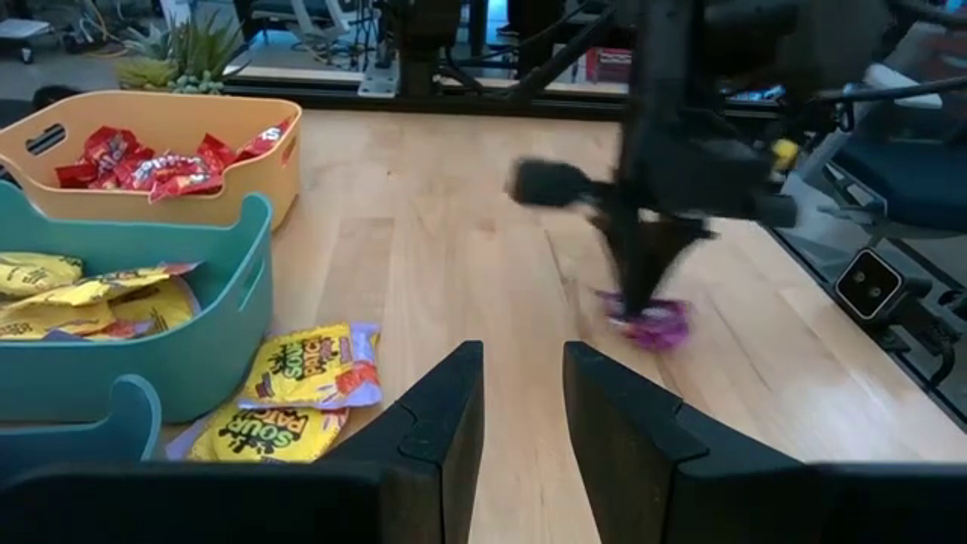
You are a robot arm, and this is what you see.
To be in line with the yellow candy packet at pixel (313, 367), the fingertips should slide 11.6 cm to the left.
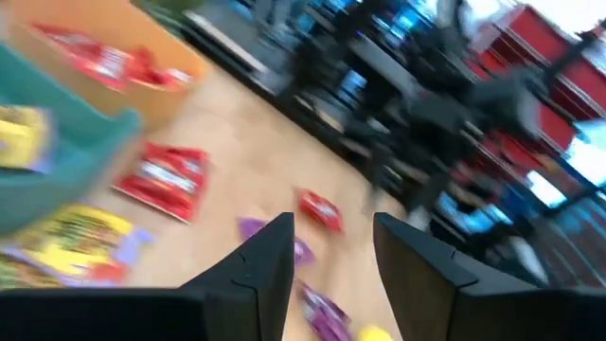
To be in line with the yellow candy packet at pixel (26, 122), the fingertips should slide 26.5 cm to the left.
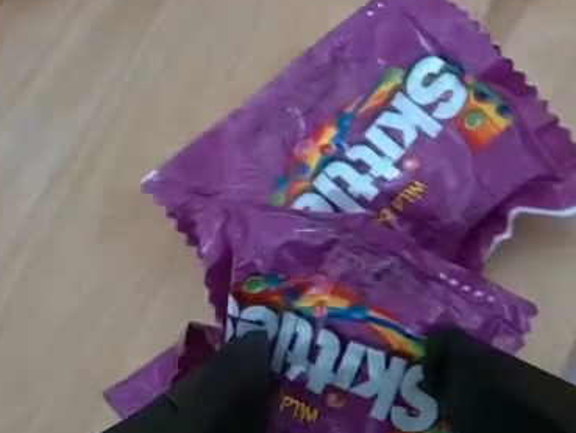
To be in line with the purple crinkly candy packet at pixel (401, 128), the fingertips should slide 1.0 cm to the right.
